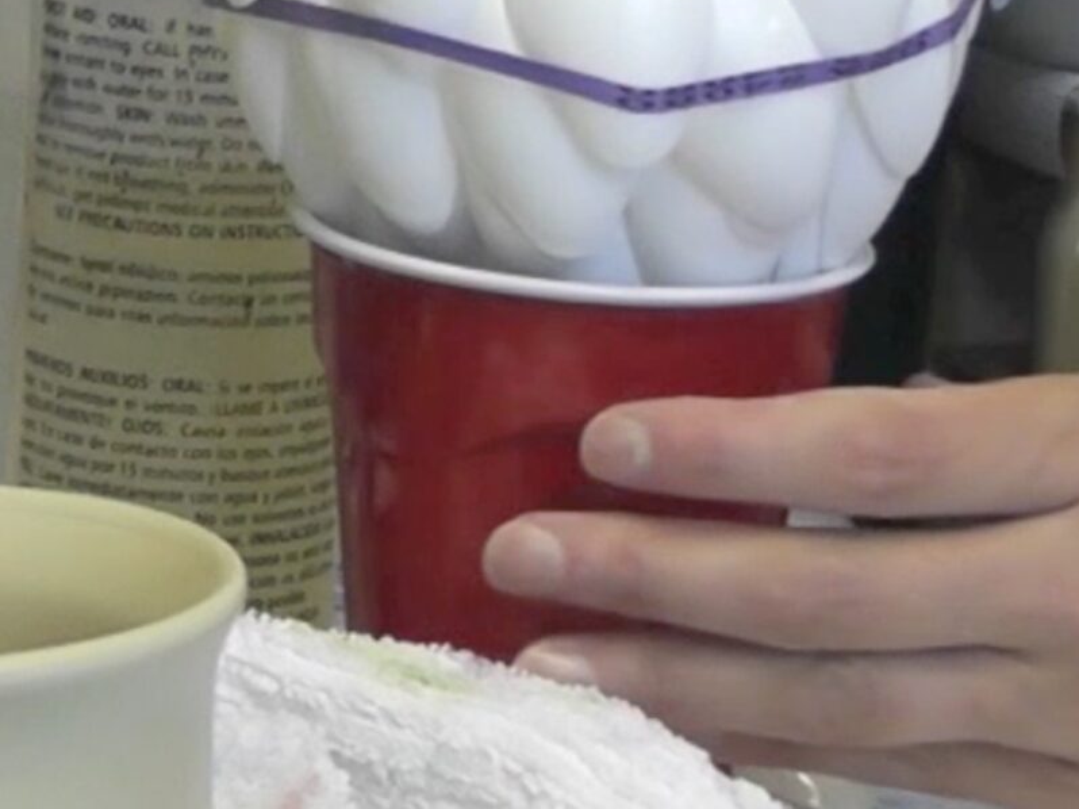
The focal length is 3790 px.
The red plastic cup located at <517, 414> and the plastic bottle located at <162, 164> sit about 5 inches from each other.
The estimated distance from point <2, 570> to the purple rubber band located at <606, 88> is 5 inches.
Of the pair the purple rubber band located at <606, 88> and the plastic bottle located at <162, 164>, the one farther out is the plastic bottle.
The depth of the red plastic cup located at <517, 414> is 25 inches.
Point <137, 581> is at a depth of 22 inches.
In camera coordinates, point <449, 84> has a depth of 24 inches.
